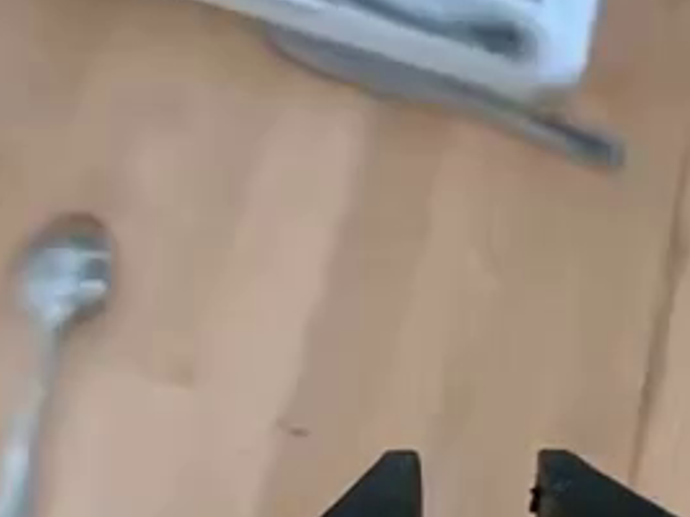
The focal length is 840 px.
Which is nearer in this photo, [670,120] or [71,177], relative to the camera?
[71,177]

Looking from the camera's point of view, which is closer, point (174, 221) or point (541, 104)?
point (174, 221)

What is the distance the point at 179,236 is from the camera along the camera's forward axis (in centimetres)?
43.7

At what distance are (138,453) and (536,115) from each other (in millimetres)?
286

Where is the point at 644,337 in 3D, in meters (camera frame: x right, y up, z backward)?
(0.170, -0.044, -0.460)

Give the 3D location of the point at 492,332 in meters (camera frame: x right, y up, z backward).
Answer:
(0.080, -0.040, -0.448)

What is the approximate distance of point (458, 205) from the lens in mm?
465

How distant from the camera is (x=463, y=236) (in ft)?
1.511

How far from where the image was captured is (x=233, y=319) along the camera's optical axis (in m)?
0.429

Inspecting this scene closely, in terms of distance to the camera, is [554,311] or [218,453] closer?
[218,453]

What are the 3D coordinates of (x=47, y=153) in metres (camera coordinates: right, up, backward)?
(-0.148, 0.051, -0.438)

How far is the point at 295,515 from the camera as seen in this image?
1.331 ft

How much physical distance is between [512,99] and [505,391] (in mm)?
164

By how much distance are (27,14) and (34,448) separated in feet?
0.730

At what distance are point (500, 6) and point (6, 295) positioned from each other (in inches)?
11.97

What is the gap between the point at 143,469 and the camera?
0.402 metres

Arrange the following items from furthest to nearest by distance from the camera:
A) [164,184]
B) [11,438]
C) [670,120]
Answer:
1. [670,120]
2. [164,184]
3. [11,438]

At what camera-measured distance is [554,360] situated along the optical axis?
1.471ft

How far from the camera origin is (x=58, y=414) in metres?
0.404

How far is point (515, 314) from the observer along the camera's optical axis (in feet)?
1.484

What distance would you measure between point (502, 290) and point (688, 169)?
14.4 cm

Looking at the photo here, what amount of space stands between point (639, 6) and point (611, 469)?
283 millimetres

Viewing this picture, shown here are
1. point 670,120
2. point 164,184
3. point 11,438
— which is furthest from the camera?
point 670,120
